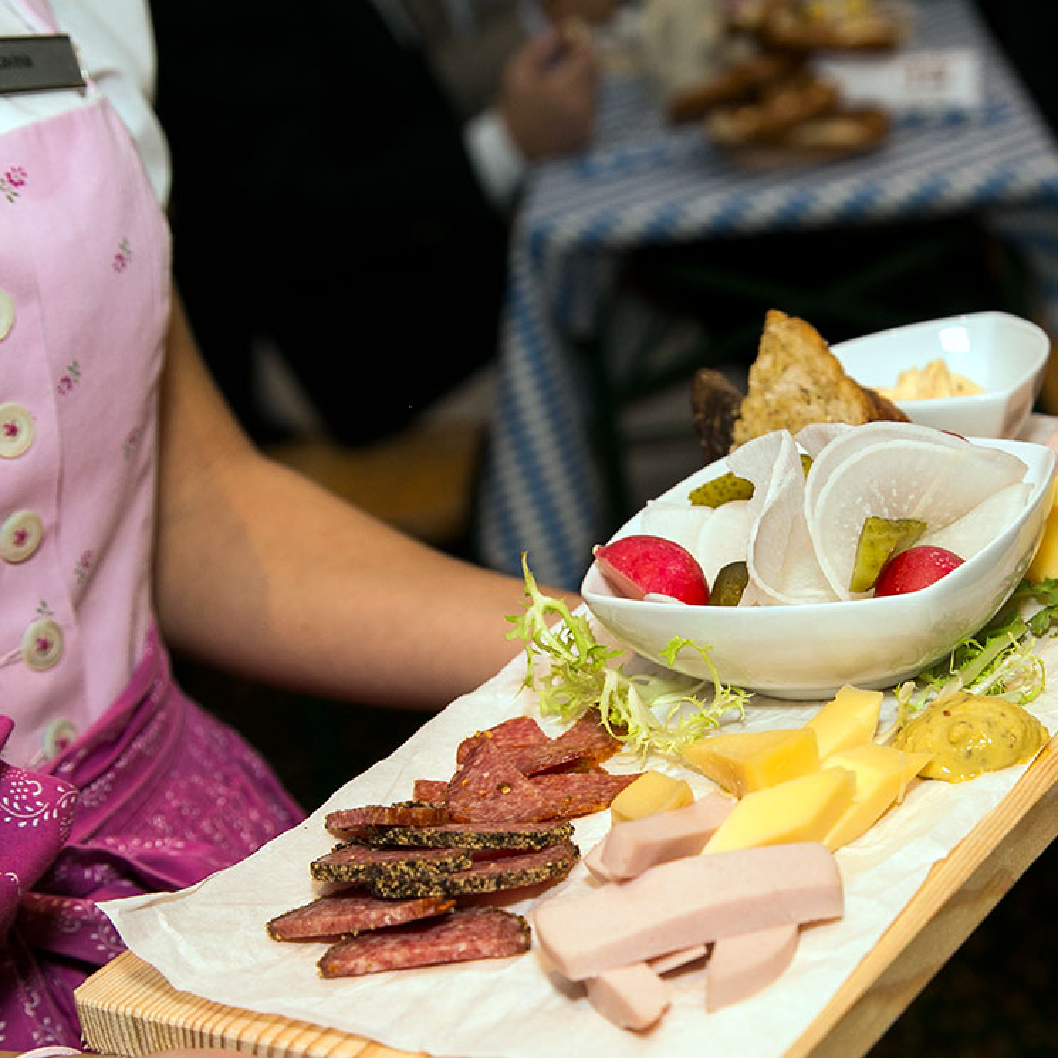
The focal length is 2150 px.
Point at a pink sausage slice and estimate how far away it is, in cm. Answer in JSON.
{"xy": [689, 905], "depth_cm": 65.8}
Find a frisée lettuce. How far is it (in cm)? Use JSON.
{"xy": [609, 680], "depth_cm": 78.6}
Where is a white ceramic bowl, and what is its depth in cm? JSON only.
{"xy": [832, 626], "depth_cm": 74.8}
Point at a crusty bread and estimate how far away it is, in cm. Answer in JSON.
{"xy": [801, 385], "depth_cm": 86.3}
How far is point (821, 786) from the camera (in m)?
0.692
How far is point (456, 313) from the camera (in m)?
2.140
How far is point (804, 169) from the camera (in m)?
1.881
